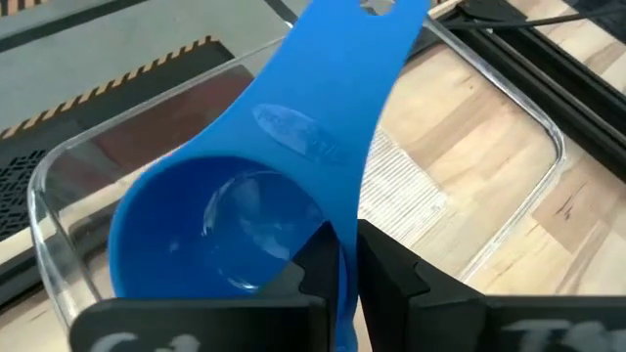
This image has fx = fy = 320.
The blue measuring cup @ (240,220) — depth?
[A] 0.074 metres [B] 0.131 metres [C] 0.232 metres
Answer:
B
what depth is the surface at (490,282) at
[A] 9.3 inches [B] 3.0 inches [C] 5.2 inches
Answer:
A
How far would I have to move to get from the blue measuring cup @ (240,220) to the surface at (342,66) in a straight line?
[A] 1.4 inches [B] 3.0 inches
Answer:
B
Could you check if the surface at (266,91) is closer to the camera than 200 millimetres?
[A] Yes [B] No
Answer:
A
